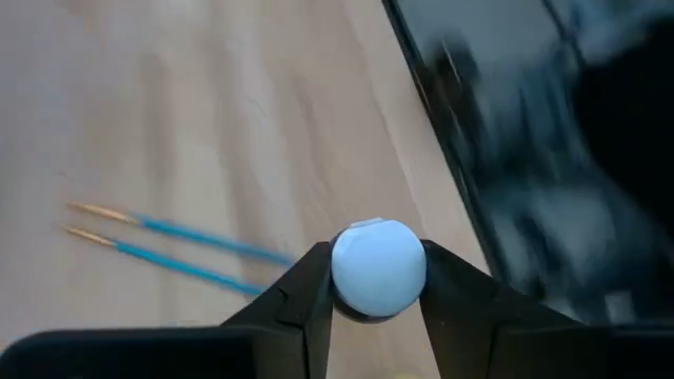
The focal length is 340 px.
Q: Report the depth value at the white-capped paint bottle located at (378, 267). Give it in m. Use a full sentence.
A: The white-capped paint bottle located at (378, 267) has a depth from the camera of 0.093 m.
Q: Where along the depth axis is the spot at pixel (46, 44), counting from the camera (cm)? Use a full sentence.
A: The spot at pixel (46, 44) sits 25.8 cm from the camera.
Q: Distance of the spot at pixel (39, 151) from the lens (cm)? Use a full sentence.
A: The camera sees the spot at pixel (39, 151) at a depth of 22.7 cm.
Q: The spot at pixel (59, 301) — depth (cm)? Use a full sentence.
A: In camera coordinates, the spot at pixel (59, 301) has a depth of 19.7 cm.
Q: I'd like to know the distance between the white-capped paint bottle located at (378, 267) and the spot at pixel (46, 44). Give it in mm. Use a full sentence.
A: The 3D distance between the white-capped paint bottle located at (378, 267) and the spot at pixel (46, 44) comes to 317 mm.
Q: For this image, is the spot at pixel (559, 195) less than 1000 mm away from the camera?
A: Yes
